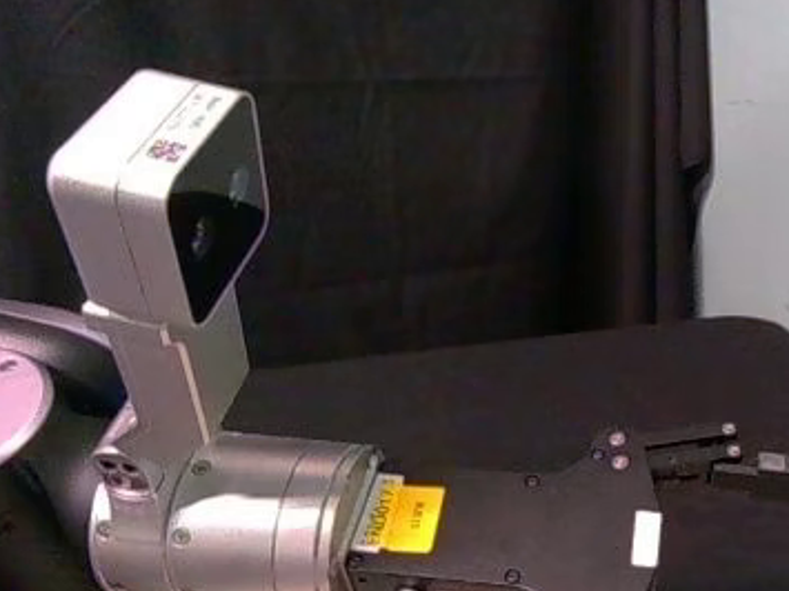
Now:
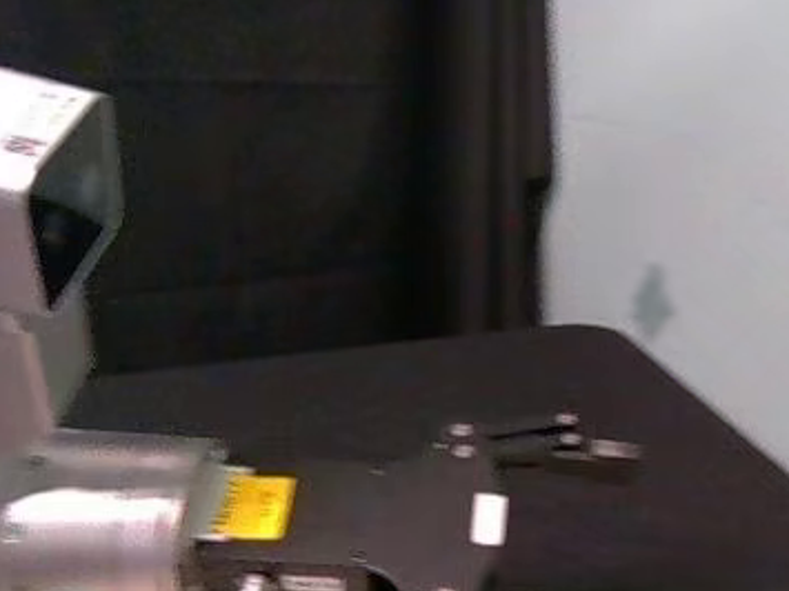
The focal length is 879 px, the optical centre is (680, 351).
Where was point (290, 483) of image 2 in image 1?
[442, 493]
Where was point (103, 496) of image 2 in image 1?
[261, 504]
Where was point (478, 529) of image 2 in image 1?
[635, 550]
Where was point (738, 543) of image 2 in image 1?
out of view
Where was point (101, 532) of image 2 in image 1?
[260, 540]
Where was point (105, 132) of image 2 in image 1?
[253, 134]
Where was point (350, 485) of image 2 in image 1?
[503, 497]
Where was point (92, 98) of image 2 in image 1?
[236, 98]
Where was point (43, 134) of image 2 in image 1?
[186, 138]
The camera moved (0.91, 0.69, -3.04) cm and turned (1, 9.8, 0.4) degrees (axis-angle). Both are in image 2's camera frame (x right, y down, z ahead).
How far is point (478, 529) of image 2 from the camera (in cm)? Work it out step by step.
Match in image 1: (635, 550)
Lens distortion: small
Corrected for the turn = (635, 550) rotated by (-1, -9.8, -0.4) degrees = (482, 572)
Parallax in y = 572 − 529 = 43 px
Pixels from centre = 572 − 351 = 221 px
Depth = (focal length × move down − pixels from centre × move ahead) ÷ parallax = (879 × 0.69 − 221 × (-3.04)) ÷ 43 = (606.51 − (-671.84)) ÷ 43 = 1278.35 ÷ 43 = 29.7 cm
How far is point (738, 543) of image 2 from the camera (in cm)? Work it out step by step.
Match in image 1: out of view, so can't triangulate
Depth by eye ≈ 53.2 cm
